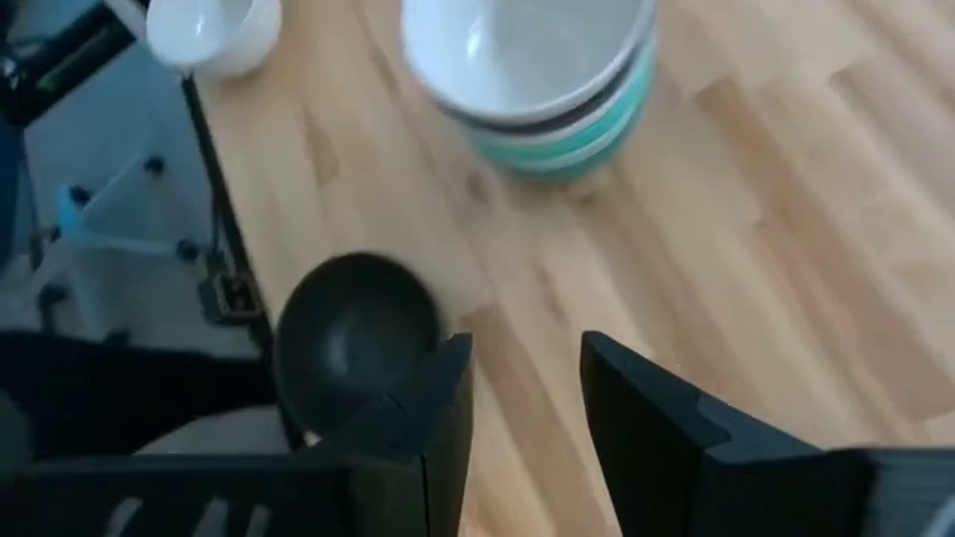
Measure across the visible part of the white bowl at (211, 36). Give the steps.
Real size ~ 14.2 cm
Edge pixels: (148, 38), (276, 38)
Size in the image = 276 - 148 = 128 px
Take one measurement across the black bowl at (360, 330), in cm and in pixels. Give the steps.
Real size ~ 14.0 cm
Edge pixels: (277, 383), (419, 282)
Size in the image = sqrt((419 - 277)**2 + (383 - 282)**2) = 174 px
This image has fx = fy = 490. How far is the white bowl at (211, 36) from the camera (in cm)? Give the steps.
Distance = focal length * real size / size in the image = 490 * 14.2 / 128 = 54.4 cm
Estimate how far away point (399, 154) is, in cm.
49.1
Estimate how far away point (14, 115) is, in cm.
67.5
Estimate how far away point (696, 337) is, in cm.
38.1
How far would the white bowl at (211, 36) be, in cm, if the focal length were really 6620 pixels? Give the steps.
Distance = focal length * real size / size in the image = 6620 * 14.2 / 128 = 734.4 cm
